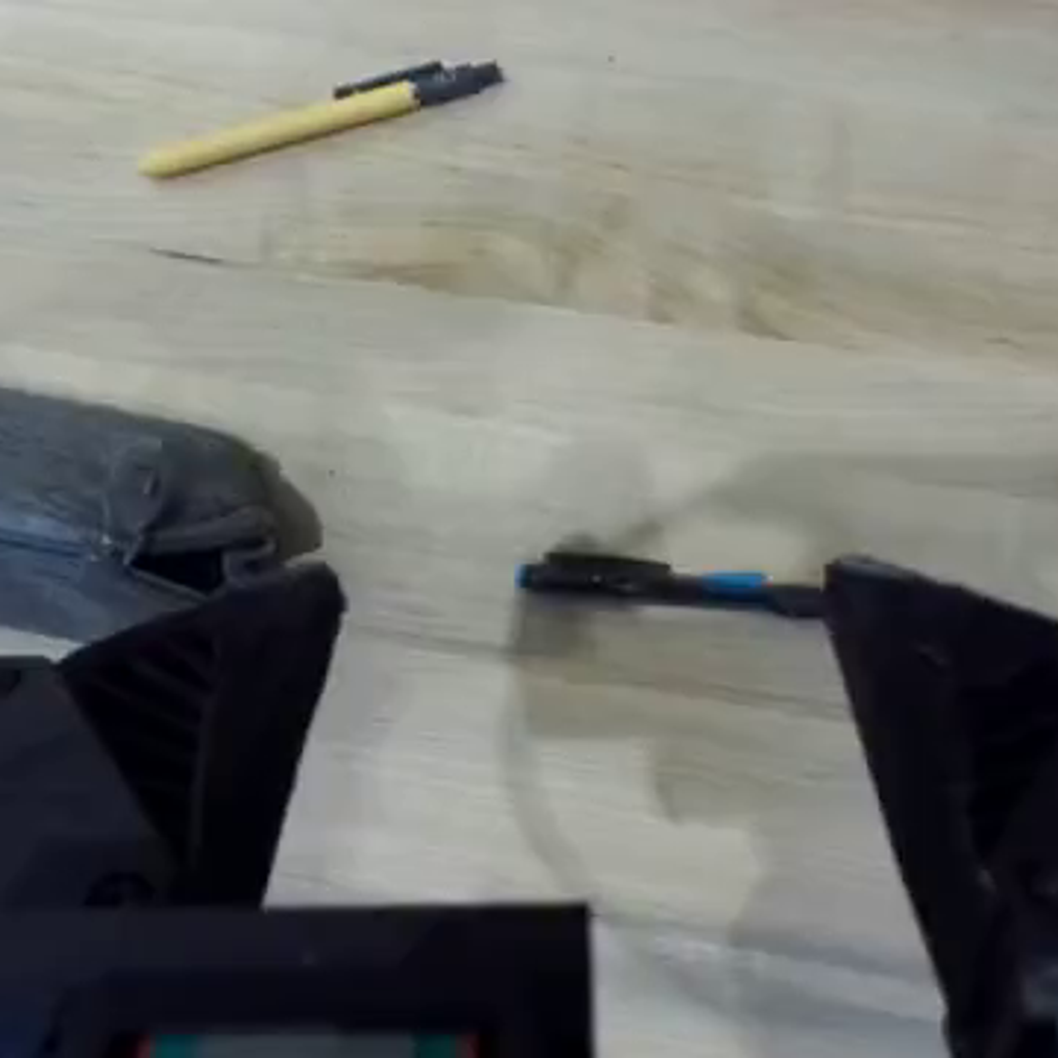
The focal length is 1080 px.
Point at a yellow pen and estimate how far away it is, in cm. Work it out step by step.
Location: (380, 98)
Opposite edges: (141, 163), (498, 66)
Span in pixels = √((498 - 141)² + (163 - 66)²) = 370 px
True span ≈ 14.4 cm
Distance = focal length × true span / span in pixels = 1080 × 14.4 / 370 = 42.0 cm
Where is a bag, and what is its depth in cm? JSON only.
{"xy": [48, 515], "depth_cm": 33.1}
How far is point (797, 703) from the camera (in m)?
0.39
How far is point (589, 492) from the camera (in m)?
0.40
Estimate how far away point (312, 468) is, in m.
0.41
